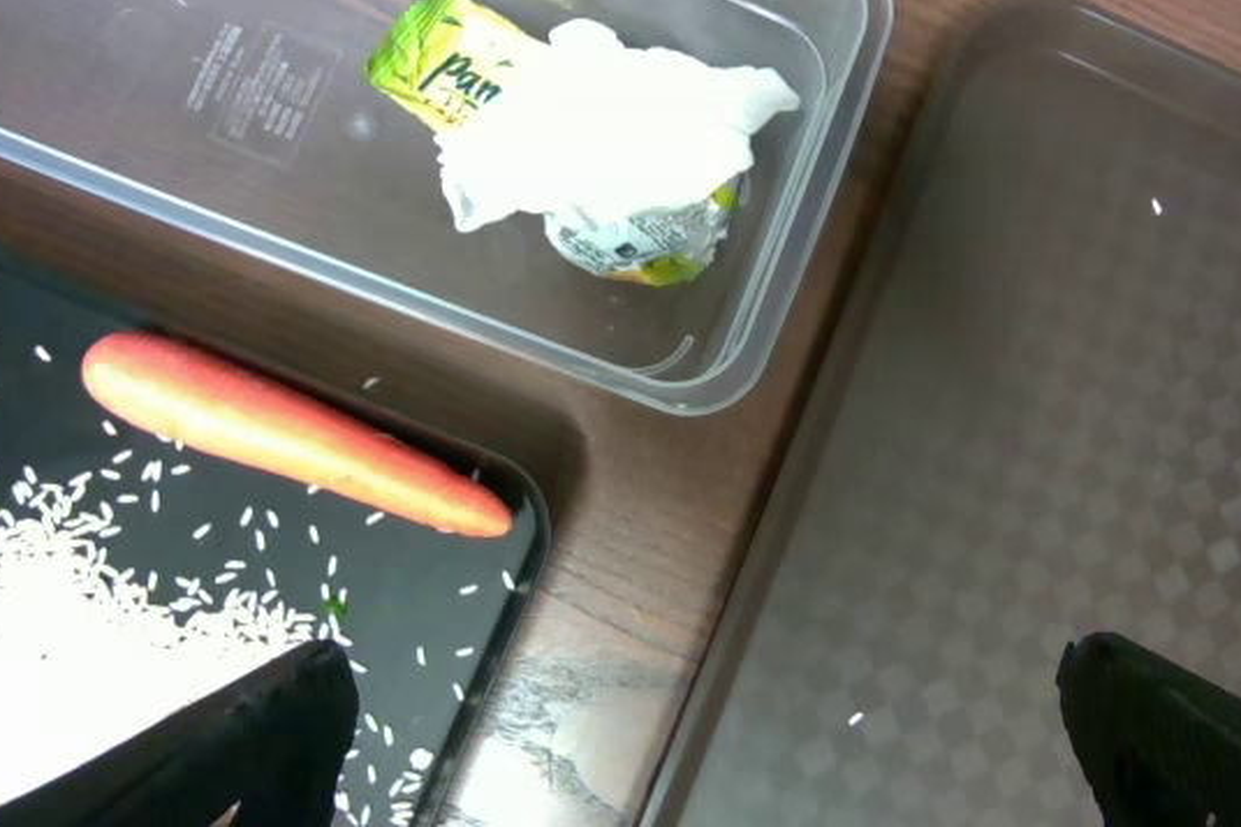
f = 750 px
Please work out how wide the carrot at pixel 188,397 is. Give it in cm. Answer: Best guess: 2.6 centimetres.
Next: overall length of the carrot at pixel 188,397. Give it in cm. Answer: I'd put the carrot at pixel 188,397 at 13.7 centimetres.
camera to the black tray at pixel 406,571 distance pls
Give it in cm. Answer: Estimated at 25.6 centimetres.
